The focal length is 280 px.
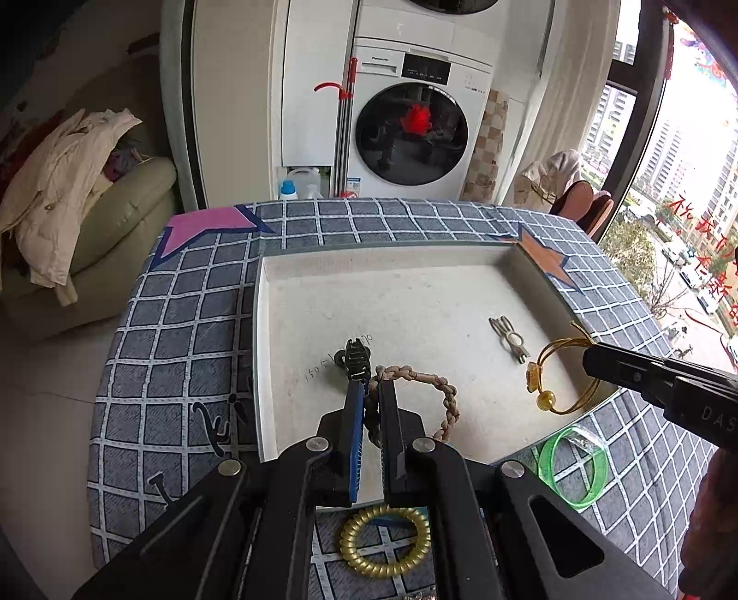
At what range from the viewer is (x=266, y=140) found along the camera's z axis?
2.453ft

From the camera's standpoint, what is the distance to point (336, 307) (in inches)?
9.89

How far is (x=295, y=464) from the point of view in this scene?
0.229 ft

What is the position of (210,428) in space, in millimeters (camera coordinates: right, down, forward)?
(-116, 80, 169)

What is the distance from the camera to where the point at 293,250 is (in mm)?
254

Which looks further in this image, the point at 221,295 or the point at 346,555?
the point at 221,295

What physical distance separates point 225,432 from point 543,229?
54.1 centimetres

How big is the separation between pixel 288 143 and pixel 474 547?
1.329 metres

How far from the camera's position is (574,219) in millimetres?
778

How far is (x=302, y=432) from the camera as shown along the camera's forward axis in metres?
0.177

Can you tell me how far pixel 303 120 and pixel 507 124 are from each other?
1002 mm

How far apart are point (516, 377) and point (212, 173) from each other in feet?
3.412

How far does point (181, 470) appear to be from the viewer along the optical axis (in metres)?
0.145

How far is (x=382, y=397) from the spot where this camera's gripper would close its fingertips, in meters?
0.023

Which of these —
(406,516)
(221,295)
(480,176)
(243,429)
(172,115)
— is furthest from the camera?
(480,176)

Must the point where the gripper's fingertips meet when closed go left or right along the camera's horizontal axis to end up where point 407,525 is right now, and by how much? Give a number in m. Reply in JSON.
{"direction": "right", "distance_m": 0.022}

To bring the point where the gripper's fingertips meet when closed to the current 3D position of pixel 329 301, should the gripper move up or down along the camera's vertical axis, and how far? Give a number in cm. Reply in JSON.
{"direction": "up", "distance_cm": 4.8}

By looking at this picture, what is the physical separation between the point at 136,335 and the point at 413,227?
35.2cm

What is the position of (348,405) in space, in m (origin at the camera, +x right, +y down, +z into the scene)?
(-0.009, 0.034, 0.103)

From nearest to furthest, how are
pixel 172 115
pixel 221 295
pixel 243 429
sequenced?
pixel 243 429
pixel 221 295
pixel 172 115

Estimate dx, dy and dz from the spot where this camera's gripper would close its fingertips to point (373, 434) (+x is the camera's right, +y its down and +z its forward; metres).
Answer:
(0.001, 0.019, -0.008)

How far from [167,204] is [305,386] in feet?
3.181

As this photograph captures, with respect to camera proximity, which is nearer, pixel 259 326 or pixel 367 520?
pixel 367 520

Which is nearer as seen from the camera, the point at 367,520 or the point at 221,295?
the point at 367,520

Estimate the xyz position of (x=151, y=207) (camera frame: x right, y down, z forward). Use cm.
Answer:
(-65.5, -32.3, 61.4)

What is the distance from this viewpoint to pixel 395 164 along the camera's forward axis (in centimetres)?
113.6

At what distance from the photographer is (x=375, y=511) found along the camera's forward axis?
0.144m
